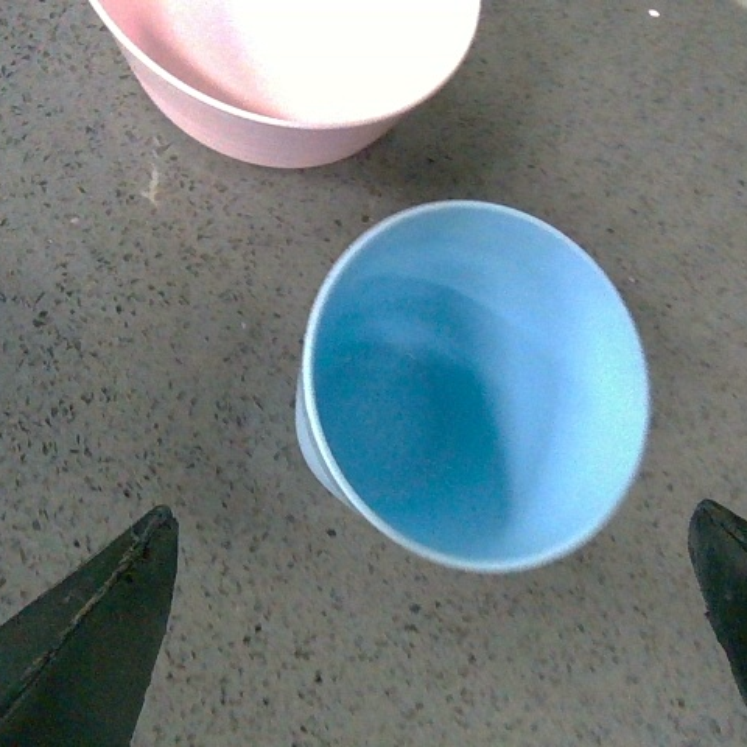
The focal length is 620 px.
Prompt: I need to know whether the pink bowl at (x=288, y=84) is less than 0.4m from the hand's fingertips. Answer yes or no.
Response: yes

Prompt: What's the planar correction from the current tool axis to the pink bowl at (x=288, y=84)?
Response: 0.040m to the left, then 0.052m up

